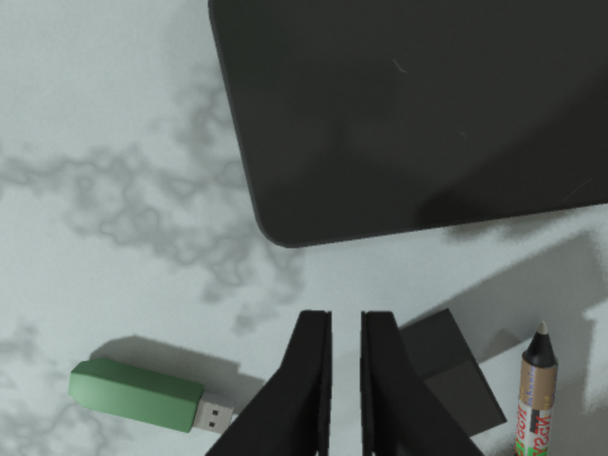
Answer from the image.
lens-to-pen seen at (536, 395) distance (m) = 0.121
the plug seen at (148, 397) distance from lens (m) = 0.135
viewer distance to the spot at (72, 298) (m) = 0.135
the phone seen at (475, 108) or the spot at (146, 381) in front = phone seen at (475, 108)
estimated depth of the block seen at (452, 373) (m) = 0.102
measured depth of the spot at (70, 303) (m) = 0.136
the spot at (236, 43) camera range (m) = 0.099
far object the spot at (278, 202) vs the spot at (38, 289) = spot at (38, 289)
